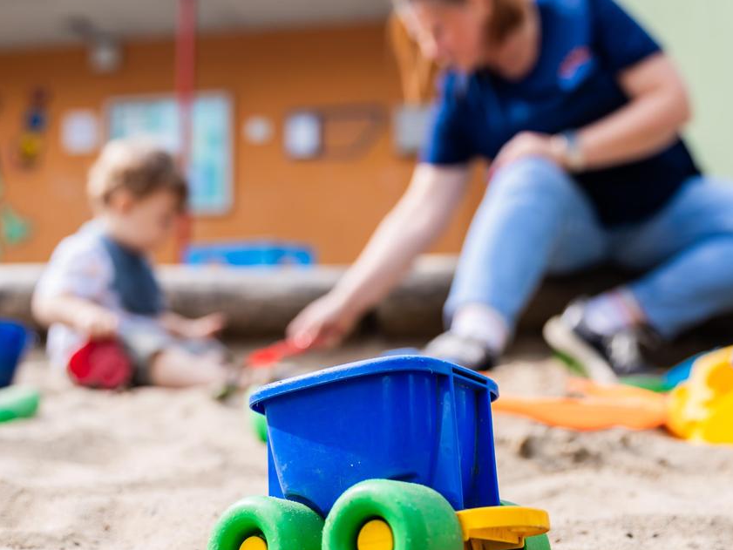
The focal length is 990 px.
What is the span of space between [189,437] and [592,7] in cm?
142

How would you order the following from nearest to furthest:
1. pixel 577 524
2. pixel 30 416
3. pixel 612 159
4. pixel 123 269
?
pixel 577 524 → pixel 30 416 → pixel 612 159 → pixel 123 269

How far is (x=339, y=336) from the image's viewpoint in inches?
95.8

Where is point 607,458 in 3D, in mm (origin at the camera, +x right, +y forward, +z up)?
(368, 1540, -281)

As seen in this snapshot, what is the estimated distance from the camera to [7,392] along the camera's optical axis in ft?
6.54

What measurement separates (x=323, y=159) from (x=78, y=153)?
7.22 feet

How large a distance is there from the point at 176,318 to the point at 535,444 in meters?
1.84

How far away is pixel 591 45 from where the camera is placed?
7.80 feet

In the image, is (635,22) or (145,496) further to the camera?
(635,22)

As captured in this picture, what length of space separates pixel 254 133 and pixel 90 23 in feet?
5.13

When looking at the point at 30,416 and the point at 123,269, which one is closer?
the point at 30,416

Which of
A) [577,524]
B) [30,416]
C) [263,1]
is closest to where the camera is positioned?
[577,524]

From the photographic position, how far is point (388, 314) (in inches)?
118

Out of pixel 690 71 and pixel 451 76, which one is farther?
pixel 690 71

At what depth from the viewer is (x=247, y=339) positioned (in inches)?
126

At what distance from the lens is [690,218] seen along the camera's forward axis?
7.93 feet

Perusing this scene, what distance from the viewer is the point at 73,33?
8058mm

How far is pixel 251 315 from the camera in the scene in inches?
123

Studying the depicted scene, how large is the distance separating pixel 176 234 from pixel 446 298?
17.7 ft

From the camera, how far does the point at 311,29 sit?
799 cm

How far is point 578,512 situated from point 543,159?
1163 mm

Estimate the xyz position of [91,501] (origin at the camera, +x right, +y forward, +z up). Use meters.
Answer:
(-0.36, 1.28, -0.30)

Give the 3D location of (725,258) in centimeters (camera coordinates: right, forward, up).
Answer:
(83, 235, 4)
